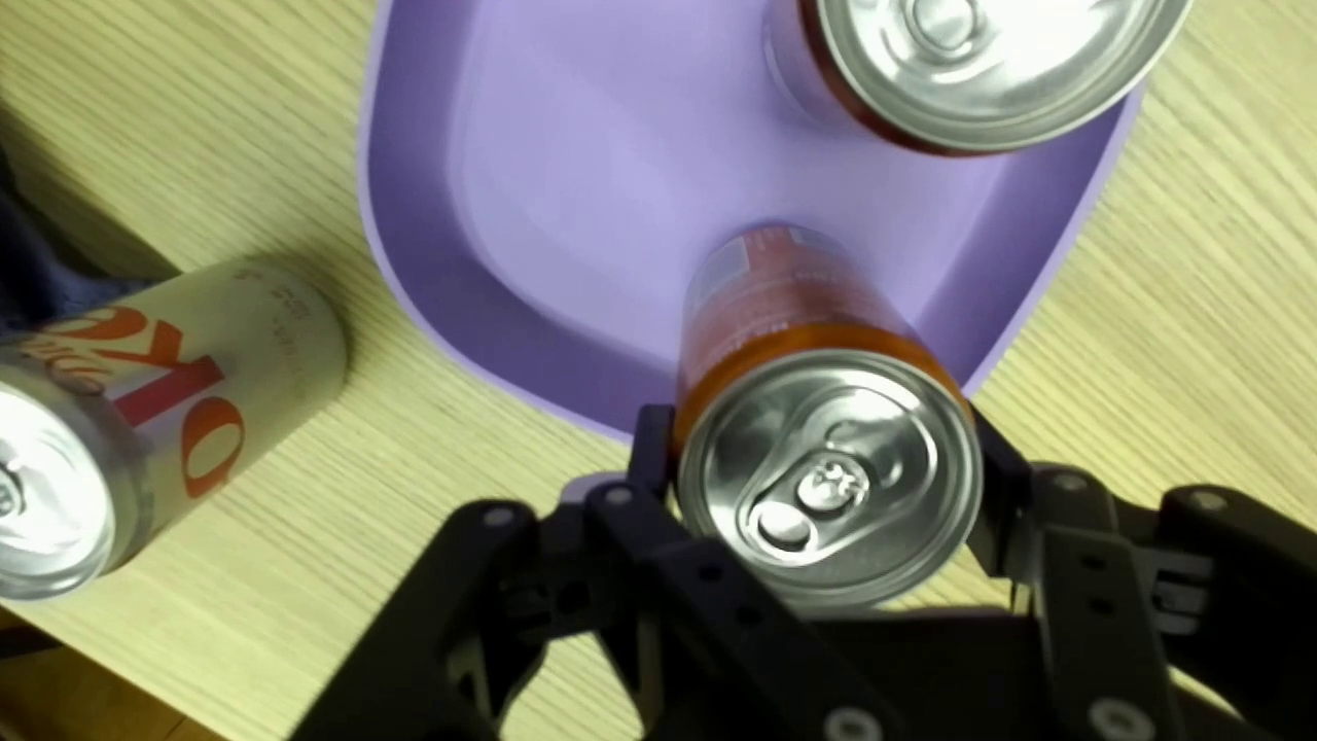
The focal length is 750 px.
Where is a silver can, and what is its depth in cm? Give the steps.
Location: (256, 351)
Edges: (113, 304), (190, 512)
Size in the image = sqrt((190 - 113)**2 + (512 - 304)**2) = 222 px
Real size ~ 5.3 cm
Distance from the camera = focal length * real size / size in the image = 750 * 5.3 / 222 = 17.9 cm
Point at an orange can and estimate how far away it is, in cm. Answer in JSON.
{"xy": [823, 411], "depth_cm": 12.8}
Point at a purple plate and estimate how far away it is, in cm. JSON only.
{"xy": [576, 185], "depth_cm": 22.1}
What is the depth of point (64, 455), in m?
0.147
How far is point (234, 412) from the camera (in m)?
0.187
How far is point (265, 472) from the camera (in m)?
0.262
